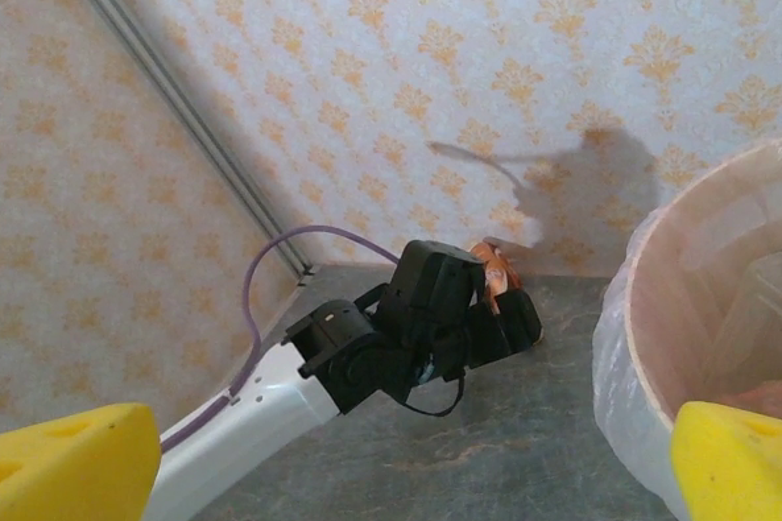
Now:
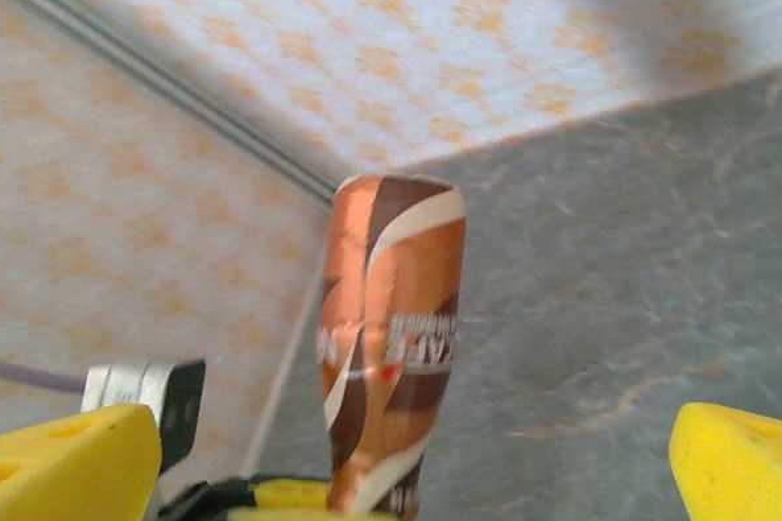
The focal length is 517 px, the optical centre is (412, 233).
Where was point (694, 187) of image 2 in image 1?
[546, 333]
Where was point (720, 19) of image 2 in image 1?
[584, 236]
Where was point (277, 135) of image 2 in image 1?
[277, 208]
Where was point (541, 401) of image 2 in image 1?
[411, 446]
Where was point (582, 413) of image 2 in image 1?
[434, 458]
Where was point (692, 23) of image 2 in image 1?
[569, 232]
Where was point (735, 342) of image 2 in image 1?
[537, 430]
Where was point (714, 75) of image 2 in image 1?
[578, 268]
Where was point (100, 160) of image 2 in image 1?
[144, 185]
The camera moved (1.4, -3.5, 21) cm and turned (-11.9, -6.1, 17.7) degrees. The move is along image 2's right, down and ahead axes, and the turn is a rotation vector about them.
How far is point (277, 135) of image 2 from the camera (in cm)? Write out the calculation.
Match in image 1: (277, 208)
Lens distortion: small
Corrected for the turn = (277, 208) rotated by (11.9, 6.1, -17.7) degrees = (314, 136)
Parallax in x = 314 − 277 = 37 px
Pixels from centre = 314 − 412 = -98 px
Depth = (focal length × move right − pixels from centre × move ahead) / parallax = (517 × 1.4 − (-98) × 21) / 37 = (723.8 − (-2058)) / 37 = 2781.8 / 37 = 75.2 cm
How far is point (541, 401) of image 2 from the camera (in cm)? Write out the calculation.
Match in image 1: (411, 446)
Lens distortion: small
Corrected for the turn = (411, 446) rotated by (11.9, 6.1, -17.7) degrees = (510, 315)
Parallax in y = 315 − 401 = -86 px
Pixels from centre = 315 − 233 = 82 px
Depth = (focal length × move down − pixels from centre × move ahead) / parallax = (517 × (-3.5) − 82 × 21) / (-86) = (-1809.5 − 1722) / (-86) = -3531.5 / (-86) = 41.1 cm
